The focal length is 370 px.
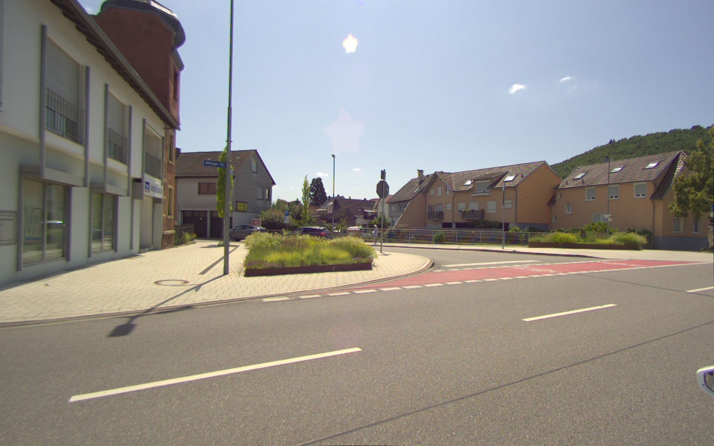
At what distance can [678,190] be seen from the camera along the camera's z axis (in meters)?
30.4

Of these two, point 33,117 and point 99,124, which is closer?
point 33,117

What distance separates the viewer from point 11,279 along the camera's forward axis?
25.6 ft

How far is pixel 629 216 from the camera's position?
3829 centimetres

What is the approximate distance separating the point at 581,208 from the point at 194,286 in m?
46.1

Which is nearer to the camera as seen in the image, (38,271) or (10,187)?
(10,187)

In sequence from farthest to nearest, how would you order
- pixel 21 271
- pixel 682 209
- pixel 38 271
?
pixel 682 209 > pixel 38 271 > pixel 21 271

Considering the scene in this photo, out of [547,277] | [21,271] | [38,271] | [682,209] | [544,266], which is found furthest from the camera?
[682,209]

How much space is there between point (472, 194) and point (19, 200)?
4944cm

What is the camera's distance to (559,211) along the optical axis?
45.7m

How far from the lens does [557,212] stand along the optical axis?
46.1 meters

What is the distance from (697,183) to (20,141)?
145ft

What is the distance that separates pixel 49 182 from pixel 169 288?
535 centimetres

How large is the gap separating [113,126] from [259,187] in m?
31.5

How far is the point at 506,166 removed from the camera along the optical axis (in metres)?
50.1

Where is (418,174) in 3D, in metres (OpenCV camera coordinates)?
(10.83, -9.12, 68.03)

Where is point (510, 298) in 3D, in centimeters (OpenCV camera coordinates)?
(314, 145, 763)

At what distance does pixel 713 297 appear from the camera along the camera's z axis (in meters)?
8.17

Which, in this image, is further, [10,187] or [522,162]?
[522,162]

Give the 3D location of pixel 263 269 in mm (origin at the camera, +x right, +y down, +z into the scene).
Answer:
(-2703, 1182, 10265)

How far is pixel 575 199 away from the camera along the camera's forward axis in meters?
44.0

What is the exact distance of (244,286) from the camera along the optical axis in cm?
842

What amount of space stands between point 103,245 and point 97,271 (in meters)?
4.51
